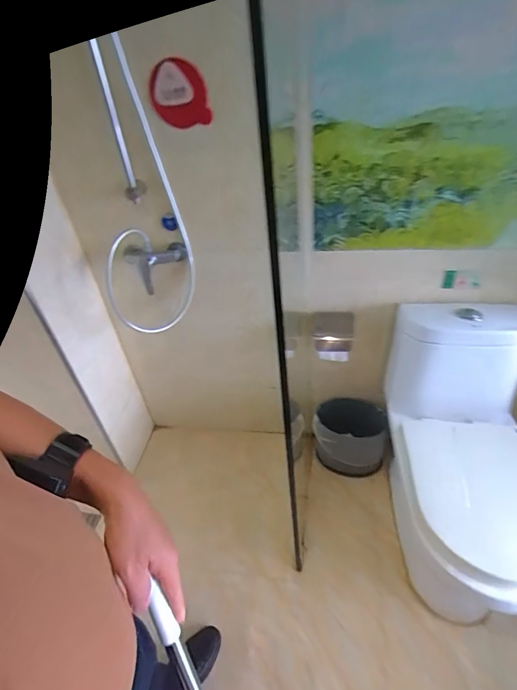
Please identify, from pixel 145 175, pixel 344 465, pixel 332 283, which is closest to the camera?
pixel 145 175

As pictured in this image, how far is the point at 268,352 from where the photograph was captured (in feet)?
4.867

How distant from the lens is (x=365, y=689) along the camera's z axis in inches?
42.42

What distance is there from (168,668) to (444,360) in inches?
45.49

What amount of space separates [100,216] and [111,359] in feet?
1.706

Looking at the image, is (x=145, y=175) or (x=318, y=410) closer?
(x=145, y=175)

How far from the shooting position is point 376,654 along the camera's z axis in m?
1.146

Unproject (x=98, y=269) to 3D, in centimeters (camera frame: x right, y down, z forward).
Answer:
(-56.9, -26.7, 136.3)

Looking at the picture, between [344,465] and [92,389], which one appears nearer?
[92,389]

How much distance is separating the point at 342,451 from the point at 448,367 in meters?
0.541

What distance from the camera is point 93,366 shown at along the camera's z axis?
4.373 feet

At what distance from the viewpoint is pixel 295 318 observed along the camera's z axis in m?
1.359

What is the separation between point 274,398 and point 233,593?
0.705 meters

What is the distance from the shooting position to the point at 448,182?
0.982 meters

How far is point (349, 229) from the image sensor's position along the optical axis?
1133 millimetres

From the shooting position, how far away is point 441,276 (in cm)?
116.2

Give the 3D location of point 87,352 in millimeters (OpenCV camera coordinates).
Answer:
(-589, 25, 1316)

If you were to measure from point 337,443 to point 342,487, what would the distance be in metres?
0.177

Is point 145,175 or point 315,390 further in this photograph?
point 315,390

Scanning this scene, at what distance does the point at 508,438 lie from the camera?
112.9 cm

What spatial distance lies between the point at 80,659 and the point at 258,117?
56.9 cm

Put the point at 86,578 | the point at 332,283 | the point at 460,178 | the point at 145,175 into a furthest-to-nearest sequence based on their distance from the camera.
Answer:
the point at 332,283
the point at 145,175
the point at 460,178
the point at 86,578

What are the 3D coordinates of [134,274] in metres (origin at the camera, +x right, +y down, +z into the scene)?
(-0.402, -0.227, 1.241)
